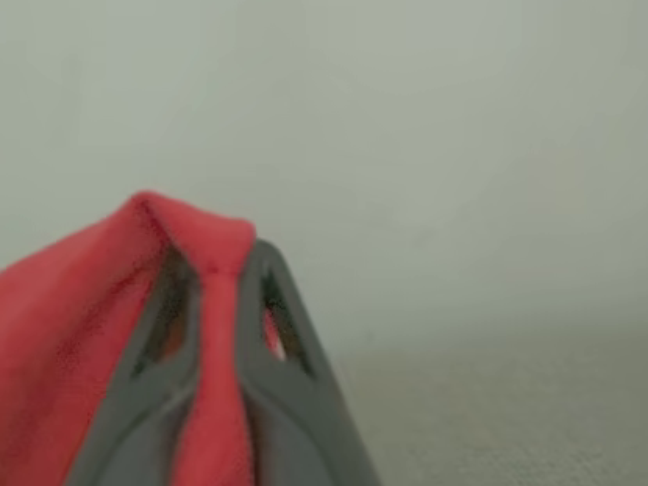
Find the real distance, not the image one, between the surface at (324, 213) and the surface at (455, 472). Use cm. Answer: about 22.3 cm
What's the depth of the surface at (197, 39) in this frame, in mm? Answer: about 460 mm
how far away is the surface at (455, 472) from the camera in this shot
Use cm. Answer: about 38.0 cm
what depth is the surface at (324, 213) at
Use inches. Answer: about 21.7 in
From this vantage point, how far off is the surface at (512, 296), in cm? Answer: about 65.0 cm
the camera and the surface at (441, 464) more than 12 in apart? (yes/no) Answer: yes
